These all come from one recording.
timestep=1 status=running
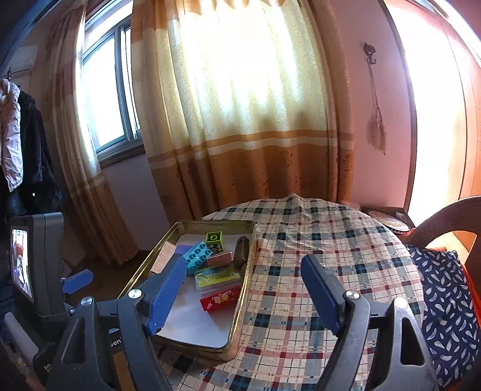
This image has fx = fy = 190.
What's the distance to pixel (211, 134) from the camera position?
~0.714 metres.
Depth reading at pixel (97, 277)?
~1.101 metres.
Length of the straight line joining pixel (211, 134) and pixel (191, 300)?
~0.634 metres.
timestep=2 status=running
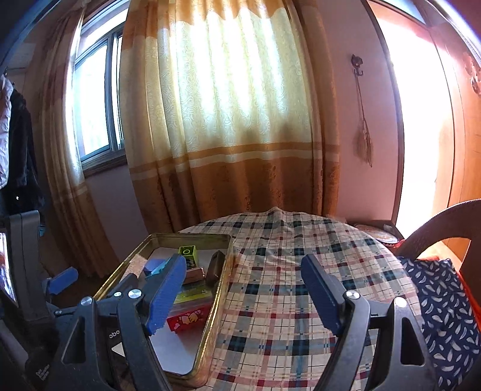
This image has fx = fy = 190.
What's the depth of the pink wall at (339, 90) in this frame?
~0.655 metres.
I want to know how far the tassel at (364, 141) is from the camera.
~0.713 metres.
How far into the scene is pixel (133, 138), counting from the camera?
~0.689 metres.
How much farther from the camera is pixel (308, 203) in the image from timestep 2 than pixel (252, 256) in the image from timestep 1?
0.424 metres.
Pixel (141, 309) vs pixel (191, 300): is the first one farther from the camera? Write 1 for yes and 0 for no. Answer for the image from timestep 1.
0
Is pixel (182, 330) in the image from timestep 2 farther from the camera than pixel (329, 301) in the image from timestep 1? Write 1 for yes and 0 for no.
1
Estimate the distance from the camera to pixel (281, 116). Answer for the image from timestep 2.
~0.704 metres.
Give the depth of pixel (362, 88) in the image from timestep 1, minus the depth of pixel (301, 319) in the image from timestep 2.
0.392 metres.
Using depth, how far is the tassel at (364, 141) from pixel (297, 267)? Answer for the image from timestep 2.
~0.761 metres.
